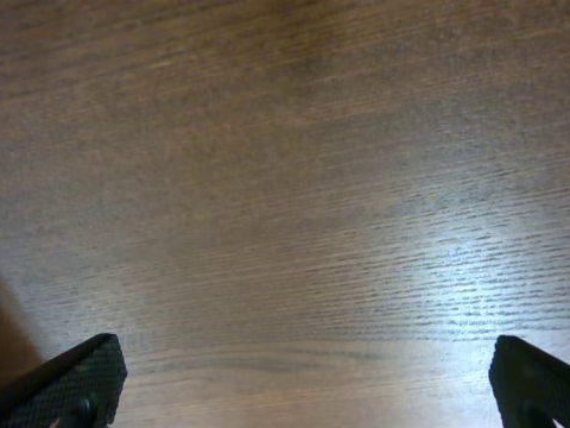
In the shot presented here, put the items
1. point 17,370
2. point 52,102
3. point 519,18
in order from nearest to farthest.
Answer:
point 519,18, point 52,102, point 17,370

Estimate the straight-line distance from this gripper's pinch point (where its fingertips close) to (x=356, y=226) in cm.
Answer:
8.9

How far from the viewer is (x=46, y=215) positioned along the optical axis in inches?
7.29

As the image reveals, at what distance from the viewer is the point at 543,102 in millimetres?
143

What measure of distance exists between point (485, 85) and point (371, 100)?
0.04m

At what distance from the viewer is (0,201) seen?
0.602 feet

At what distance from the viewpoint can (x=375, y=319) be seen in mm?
197

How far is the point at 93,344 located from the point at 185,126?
9.7 cm

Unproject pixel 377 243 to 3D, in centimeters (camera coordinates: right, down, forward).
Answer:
(4.3, 1.3, 17.7)

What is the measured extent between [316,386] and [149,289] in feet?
0.36

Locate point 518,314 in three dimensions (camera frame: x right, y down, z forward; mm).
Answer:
(118, 51, 188)

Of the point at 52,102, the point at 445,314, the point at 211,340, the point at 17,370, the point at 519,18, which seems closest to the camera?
the point at 519,18

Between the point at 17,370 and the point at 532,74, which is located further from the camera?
the point at 17,370

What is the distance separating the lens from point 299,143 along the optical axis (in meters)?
0.16

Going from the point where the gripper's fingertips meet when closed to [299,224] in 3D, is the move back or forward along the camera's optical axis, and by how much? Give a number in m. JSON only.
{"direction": "forward", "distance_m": 0.081}

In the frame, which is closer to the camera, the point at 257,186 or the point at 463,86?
the point at 463,86

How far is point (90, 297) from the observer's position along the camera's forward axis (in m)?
0.21

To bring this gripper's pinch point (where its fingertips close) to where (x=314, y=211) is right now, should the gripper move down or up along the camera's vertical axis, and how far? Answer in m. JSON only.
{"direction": "up", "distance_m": 0.036}

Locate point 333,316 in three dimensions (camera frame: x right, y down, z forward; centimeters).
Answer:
(2.5, 5.3, 19.8)

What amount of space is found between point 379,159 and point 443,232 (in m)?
0.05

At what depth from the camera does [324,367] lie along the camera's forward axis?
21.5 centimetres

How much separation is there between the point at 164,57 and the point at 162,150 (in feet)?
0.12

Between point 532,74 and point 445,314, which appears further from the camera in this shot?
point 445,314

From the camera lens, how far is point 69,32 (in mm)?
147

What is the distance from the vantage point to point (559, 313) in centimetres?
18.6

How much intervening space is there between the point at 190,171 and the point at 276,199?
0.04 metres

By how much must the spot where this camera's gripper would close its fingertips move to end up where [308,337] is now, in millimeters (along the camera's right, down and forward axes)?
(8, 31, 111)
